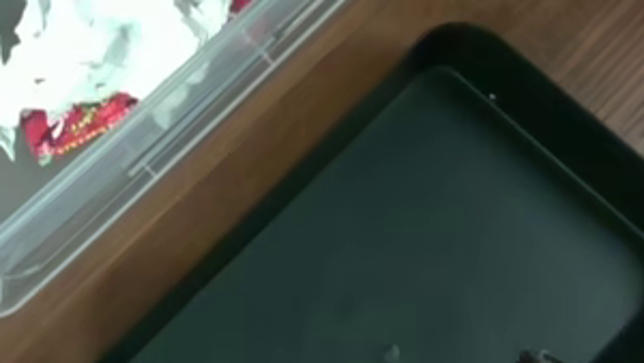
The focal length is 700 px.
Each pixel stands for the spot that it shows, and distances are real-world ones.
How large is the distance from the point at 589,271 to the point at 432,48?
129 millimetres

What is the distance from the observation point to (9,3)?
1.172ft

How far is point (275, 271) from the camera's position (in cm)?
35.5

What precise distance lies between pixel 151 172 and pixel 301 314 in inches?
4.06

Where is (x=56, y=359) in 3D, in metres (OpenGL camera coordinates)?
(-0.134, -0.091, -0.341)

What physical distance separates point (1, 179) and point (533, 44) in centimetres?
28.4

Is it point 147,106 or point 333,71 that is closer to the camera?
point 147,106

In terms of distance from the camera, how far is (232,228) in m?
0.35

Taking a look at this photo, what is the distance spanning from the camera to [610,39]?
38.1 cm

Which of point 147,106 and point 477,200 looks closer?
point 147,106

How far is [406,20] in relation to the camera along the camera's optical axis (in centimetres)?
37.5

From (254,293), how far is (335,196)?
0.06m

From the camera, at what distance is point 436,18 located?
37.6 centimetres

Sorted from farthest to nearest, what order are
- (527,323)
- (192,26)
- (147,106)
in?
(527,323)
(192,26)
(147,106)

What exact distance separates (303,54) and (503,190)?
4.68 inches

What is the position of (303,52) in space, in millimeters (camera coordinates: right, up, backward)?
(-11, 68, -369)

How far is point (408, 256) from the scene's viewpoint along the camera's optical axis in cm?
36.1

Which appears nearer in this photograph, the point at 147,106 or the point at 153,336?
the point at 147,106

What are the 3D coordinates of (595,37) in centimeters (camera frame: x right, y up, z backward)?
(13.4, 7.3, -38.1)

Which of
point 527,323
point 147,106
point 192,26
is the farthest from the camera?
point 527,323

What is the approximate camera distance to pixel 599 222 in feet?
1.22

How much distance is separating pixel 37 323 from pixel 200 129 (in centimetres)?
13.1

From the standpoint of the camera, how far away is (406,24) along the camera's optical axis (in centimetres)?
37.5
